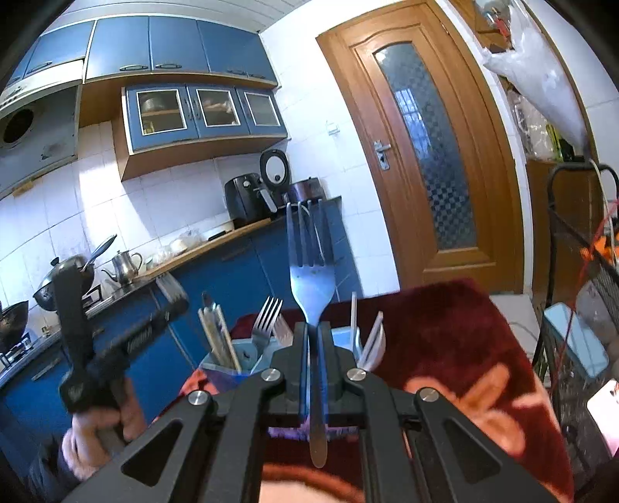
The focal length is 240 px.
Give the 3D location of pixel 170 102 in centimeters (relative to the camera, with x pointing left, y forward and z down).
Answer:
(70.6, 81.7, -83.5)

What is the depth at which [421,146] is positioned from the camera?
107.8 centimetres

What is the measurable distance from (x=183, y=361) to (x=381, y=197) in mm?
1313

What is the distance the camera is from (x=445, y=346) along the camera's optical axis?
287mm

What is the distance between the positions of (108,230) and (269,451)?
121.4 centimetres

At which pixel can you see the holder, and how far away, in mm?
(228,370), 216 mm

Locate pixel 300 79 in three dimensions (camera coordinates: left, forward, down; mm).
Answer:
(68, 1247, -1298)

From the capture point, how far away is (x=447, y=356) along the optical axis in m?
0.267

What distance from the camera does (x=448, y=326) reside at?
1.047ft

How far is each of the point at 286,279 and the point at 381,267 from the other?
750 mm

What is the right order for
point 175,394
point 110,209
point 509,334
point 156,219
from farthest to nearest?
point 156,219 > point 110,209 > point 175,394 > point 509,334

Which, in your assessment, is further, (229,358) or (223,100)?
(223,100)

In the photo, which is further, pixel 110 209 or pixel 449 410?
pixel 110 209

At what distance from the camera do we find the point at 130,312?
566 millimetres

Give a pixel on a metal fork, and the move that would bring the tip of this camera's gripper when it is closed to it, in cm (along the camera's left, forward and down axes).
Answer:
(311, 271), offset (0.0, 0.3, -3.5)

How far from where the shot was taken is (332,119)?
4.238 ft

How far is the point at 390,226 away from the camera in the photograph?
1381 mm

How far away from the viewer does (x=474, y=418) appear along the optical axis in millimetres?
168

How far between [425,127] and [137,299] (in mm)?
1513
